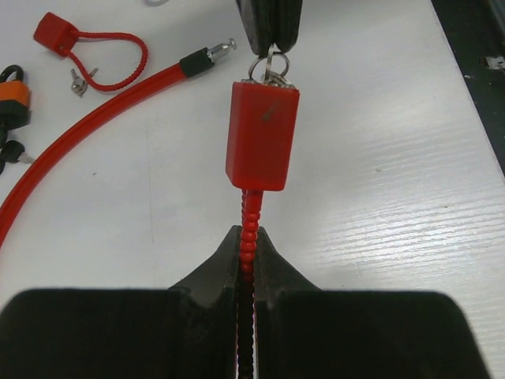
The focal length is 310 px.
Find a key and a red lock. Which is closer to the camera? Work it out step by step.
Key: at (13, 153), depth ≈ 29.6 cm
Red lock: at (263, 110), depth ≈ 8.4 cm
Depths: 8.4 < 29.6
Answer: red lock
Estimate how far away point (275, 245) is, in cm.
20.8
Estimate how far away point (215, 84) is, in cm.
25.5
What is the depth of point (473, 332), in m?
0.167
